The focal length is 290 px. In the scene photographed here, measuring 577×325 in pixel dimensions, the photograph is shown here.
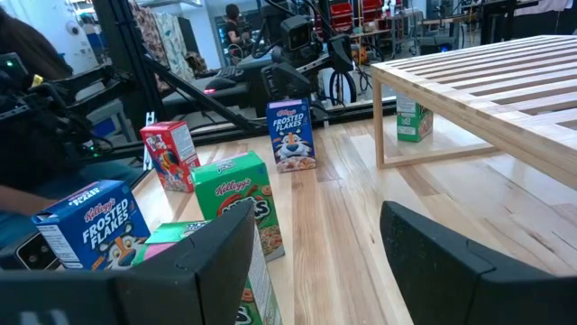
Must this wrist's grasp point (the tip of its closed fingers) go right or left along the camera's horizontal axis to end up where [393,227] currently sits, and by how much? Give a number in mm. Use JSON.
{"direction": "right", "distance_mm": 22}

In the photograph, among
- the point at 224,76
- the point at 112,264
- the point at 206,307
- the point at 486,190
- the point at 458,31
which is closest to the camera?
the point at 206,307

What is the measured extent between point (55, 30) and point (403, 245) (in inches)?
164.73

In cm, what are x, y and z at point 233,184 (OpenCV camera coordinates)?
(-5.8, 2.0, 29.3)

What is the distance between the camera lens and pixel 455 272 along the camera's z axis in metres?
0.063

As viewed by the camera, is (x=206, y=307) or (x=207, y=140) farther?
(x=207, y=140)

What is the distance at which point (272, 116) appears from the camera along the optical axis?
512mm

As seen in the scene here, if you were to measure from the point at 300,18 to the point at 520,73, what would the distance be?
1.279ft

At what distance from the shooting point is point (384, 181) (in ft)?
1.517

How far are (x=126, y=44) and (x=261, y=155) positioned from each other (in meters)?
0.428

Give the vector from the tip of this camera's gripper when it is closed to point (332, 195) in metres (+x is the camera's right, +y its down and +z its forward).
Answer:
(0.052, 0.028, 0.342)

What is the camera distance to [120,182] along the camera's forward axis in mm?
311

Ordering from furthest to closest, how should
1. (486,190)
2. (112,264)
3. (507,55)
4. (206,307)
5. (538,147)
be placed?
(486,190)
(507,55)
(112,264)
(538,147)
(206,307)

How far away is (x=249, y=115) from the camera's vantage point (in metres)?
1.123

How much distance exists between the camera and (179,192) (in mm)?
549

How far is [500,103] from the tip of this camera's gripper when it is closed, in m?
0.177

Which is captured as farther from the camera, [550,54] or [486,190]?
[486,190]

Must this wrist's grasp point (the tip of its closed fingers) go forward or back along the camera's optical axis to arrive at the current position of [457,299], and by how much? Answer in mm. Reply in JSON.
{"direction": "back", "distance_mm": 46}

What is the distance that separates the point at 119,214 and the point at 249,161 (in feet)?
0.488

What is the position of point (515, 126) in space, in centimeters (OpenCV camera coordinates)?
(12.5, -2.1, 16.1)

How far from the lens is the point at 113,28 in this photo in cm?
68.0

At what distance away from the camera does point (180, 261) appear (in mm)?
62

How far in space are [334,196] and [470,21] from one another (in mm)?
3622

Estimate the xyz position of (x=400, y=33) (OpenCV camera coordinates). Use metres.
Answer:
(1.390, -1.676, 3.693)

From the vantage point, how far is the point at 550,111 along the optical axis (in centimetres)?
18.1

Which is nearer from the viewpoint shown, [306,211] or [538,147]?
[538,147]

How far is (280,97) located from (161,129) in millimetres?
221
